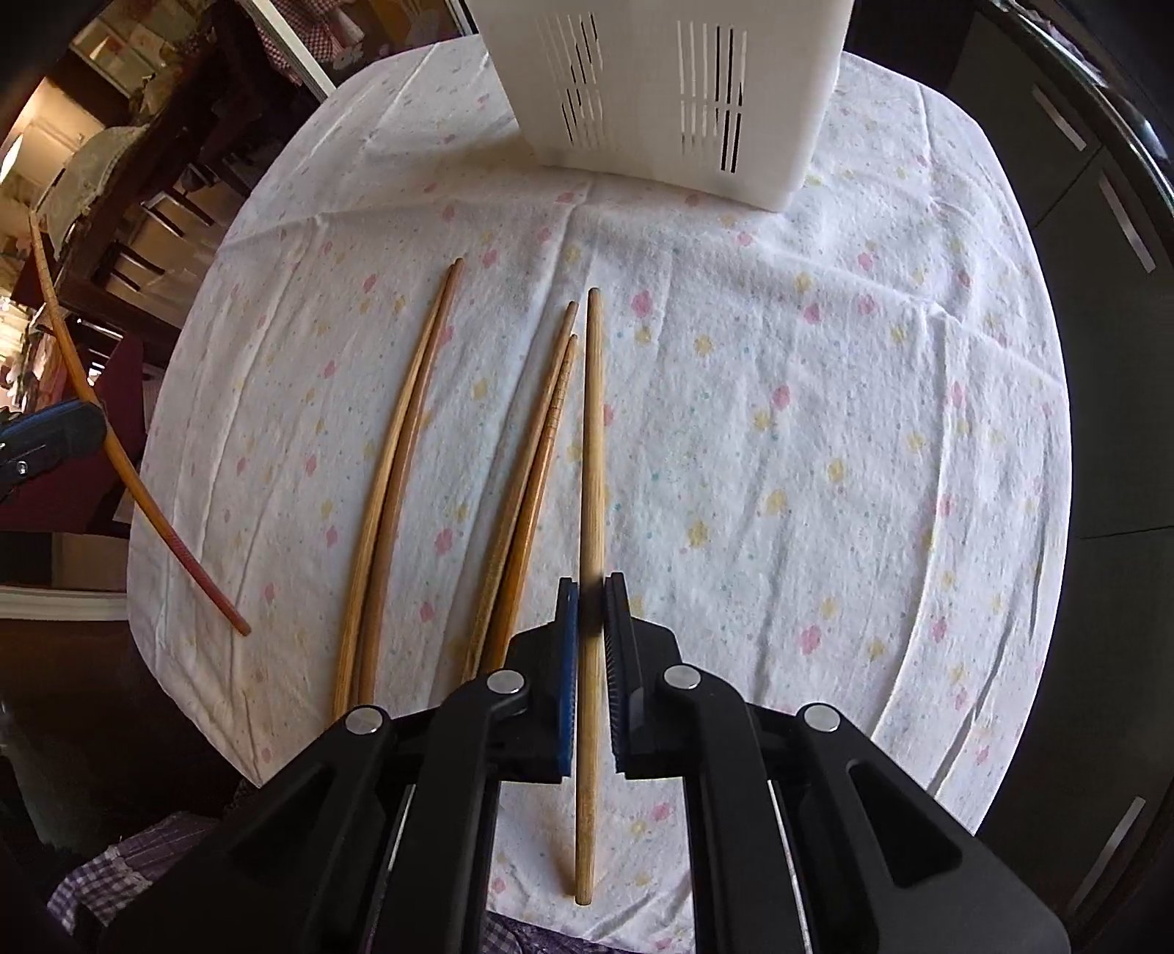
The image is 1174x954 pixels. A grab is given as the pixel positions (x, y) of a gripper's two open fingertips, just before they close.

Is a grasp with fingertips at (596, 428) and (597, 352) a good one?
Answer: No

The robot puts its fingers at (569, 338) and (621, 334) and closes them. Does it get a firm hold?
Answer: Yes

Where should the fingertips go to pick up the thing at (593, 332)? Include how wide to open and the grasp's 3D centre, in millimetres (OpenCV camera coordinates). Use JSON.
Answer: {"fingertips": [[563, 373], [632, 367]], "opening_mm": 27, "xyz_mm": [6, -43, 167]}

